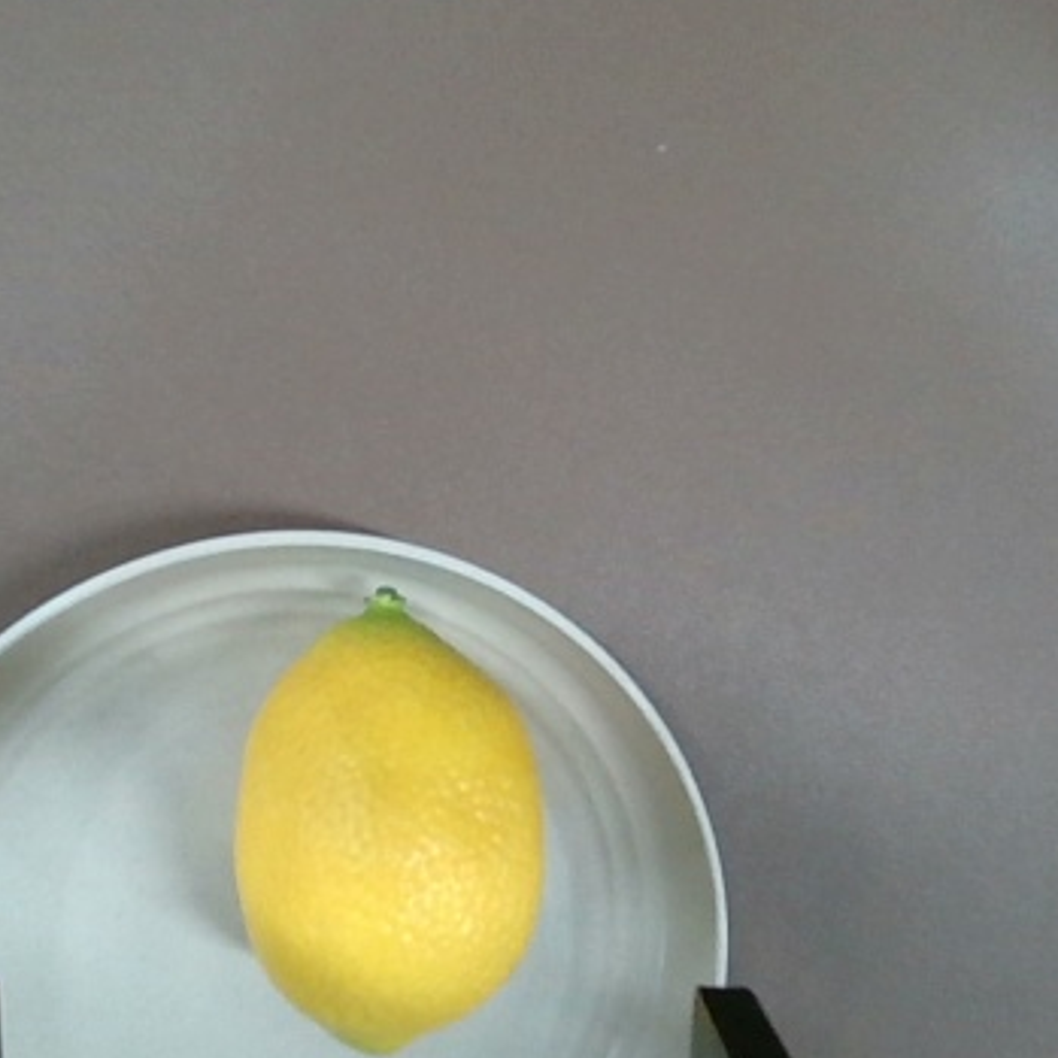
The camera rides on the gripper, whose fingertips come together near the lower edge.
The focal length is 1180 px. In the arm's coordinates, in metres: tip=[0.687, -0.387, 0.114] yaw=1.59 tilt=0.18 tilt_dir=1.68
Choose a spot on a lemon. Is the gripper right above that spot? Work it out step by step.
Lemon: at (386, 829)
Where the gripper would land: (313, 914)
Gap right in the image ≈ 0.013 m
Gap up in the image ≈ 0.016 m
Image right, in the arm's axes = (cos(yaw), sin(yaw)) = (cos(1.59), sin(1.59)) = (-0.019, 1.000)
Image up, in the arm's axes = (-sin(yaw), cos(yaw)) = (-1.000, -0.019)
Move = gap right * image right + gap up * image up = 0.013 * (-0.019, 1.000) + 0.016 * (-1.000, -0.019) = (-0.016, 0.013) m
New position = tip + move = (0.687, -0.387) + (-0.016, 0.013) = (0.671, -0.374) m
Distance to move = sqrt((-0.016)^2 + 0.013^2) = 0.021 m
Lined up (within 0.02 m)? 0.021 >= 0.02, so no
